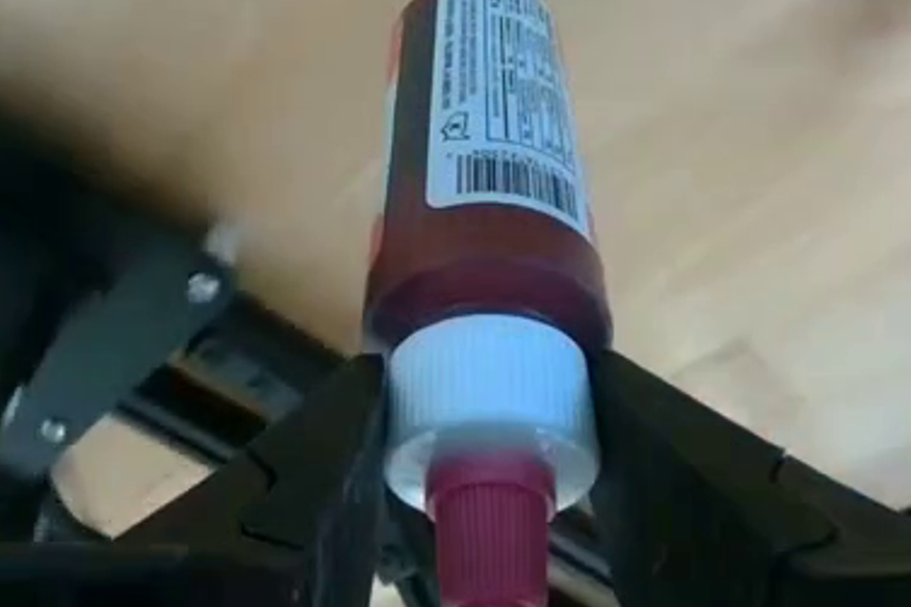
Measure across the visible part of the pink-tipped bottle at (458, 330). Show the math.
Actual span ≈ 3.2 cm
Edges: (370, 342), (607, 311)
Apparent span = √((607 − 370)² + (342 − 311)²) = 239 px
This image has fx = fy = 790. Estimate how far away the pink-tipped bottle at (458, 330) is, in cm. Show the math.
Distance = focal length × actual span ÷ apparent span = 790 × 3.2 ÷ 239 = 10.6 cm
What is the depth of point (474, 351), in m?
0.093
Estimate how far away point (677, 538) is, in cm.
7.2
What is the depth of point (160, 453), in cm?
34.0
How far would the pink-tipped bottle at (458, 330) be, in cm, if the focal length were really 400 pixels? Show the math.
Distance = focal length × actual span ÷ apparent span = 400 × 3.2 ÷ 239 = 5.4 cm
